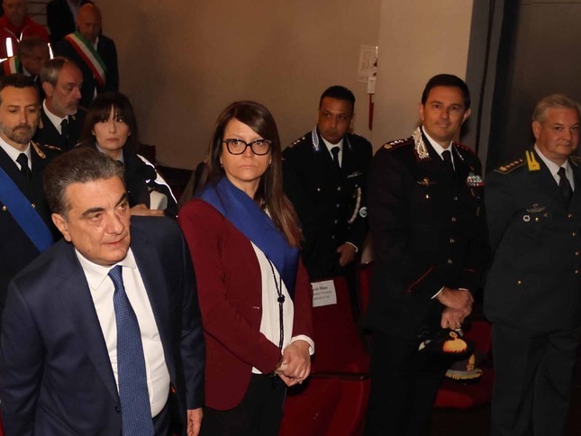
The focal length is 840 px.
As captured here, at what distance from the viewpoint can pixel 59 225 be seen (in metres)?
2.09

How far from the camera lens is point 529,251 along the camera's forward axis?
3.59 m

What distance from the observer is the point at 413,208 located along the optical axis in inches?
127

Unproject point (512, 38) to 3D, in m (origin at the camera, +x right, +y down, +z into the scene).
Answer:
(1.50, -1.22, 6.01)

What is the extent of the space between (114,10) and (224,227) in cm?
692

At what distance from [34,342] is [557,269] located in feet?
7.60

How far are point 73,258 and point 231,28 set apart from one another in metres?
6.12

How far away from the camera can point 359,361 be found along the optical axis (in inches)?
158

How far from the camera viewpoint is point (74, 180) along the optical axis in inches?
80.0

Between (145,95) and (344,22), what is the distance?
265cm

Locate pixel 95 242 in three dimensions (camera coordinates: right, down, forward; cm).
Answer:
(-48, 6, 204)

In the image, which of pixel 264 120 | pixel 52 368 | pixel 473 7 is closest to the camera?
pixel 52 368

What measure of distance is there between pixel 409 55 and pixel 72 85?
8.45 ft

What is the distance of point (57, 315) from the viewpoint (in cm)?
204

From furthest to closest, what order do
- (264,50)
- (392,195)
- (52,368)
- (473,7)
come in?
(264,50), (473,7), (392,195), (52,368)

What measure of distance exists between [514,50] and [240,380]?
165 inches

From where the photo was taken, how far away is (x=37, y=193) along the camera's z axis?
10.1ft

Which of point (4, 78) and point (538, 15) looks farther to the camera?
point (538, 15)

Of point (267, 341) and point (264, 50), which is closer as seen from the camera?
point (267, 341)

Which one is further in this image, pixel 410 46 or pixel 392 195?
pixel 410 46

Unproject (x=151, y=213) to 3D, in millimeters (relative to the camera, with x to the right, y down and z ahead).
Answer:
(-476, -14, 2867)

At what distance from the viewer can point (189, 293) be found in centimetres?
234

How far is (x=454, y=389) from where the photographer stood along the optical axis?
4038mm
